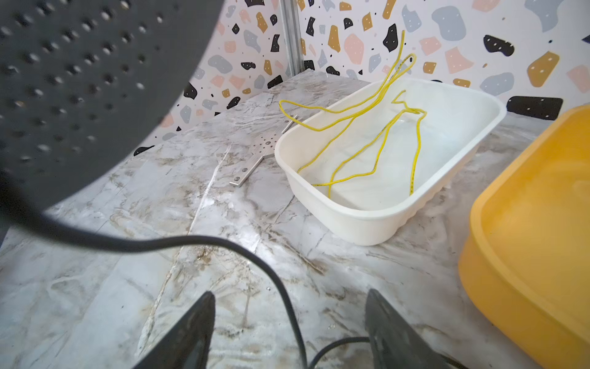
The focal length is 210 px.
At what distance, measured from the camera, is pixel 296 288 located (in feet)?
0.638

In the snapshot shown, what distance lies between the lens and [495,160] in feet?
0.839

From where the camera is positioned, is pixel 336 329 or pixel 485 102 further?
pixel 485 102

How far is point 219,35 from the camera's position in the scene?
1.644ft

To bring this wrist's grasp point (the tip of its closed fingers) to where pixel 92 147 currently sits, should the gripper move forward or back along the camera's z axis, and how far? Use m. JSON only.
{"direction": "back", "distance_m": 0.039}

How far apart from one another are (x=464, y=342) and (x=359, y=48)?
0.514m

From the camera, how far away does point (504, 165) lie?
248 millimetres

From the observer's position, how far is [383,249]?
0.204m

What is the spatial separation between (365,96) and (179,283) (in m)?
0.328

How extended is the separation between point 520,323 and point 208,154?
412 millimetres

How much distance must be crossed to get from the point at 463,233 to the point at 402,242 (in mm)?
58

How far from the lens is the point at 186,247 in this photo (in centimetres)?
25.0

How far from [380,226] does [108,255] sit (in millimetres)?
324

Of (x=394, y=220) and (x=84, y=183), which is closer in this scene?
(x=84, y=183)

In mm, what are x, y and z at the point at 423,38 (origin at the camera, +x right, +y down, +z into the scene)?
(240, -242, 373)

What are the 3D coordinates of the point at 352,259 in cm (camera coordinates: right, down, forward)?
(6.1, 7.1, 20.3)

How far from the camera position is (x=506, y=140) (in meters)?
0.277

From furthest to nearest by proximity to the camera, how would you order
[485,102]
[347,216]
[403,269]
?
[485,102], [403,269], [347,216]

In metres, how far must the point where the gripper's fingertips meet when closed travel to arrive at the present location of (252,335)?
0.112

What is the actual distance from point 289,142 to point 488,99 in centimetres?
23.1

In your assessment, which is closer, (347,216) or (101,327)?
(347,216)

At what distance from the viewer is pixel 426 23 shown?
35.9 centimetres

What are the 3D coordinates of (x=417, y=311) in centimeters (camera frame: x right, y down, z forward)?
(10.2, 9.6, 16.5)

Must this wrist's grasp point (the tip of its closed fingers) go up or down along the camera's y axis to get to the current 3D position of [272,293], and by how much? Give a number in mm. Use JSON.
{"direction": "down", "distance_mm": 48}

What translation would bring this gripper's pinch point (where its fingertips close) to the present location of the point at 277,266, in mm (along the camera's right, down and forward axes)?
(-12, 30, 119)

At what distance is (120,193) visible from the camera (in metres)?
0.352

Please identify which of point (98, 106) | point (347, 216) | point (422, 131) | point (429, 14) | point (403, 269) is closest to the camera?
point (98, 106)
